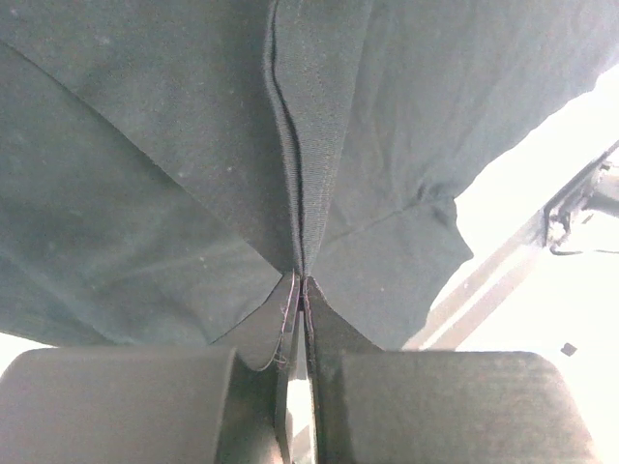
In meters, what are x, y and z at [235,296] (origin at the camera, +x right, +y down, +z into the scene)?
(-0.044, 0.040, 0.250)

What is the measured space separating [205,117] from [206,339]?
151mm

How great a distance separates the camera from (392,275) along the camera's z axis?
13.36 inches

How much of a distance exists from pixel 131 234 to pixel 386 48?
0.18 metres

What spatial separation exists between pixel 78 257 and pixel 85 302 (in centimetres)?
2.7

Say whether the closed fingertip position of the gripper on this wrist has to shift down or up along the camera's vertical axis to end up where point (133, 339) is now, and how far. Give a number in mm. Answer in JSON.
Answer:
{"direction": "down", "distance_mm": 44}

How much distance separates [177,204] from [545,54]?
0.33 meters

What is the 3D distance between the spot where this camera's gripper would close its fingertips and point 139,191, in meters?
0.10

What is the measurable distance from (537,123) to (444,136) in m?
0.14

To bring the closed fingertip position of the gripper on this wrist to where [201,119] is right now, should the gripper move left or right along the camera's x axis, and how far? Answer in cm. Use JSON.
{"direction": "left", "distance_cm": 4.3}

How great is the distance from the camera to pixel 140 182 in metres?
0.19

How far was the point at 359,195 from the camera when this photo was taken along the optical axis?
27.2 cm

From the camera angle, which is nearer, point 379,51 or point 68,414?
point 68,414

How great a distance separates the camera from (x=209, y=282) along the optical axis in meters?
0.23

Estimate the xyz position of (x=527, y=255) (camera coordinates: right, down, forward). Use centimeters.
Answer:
(29.2, 2.6, 48.6)

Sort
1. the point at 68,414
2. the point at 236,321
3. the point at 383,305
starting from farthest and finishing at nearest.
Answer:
the point at 383,305 > the point at 236,321 > the point at 68,414

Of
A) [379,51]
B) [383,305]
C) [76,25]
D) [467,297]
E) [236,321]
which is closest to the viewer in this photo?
[76,25]

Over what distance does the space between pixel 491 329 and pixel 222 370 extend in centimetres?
58.3

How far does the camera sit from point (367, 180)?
269 millimetres

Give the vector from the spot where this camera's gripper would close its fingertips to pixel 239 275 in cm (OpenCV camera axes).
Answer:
(-3.9, 0.7, 9.5)

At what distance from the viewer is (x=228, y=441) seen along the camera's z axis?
0.111 feet

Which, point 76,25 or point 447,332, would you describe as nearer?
point 76,25

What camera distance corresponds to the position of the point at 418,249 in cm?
34.4

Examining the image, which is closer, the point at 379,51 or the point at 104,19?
the point at 104,19

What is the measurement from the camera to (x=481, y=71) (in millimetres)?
286

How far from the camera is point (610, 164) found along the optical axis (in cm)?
47.6

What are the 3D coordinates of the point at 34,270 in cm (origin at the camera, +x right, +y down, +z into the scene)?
(-12.7, 1.6, 17.8)
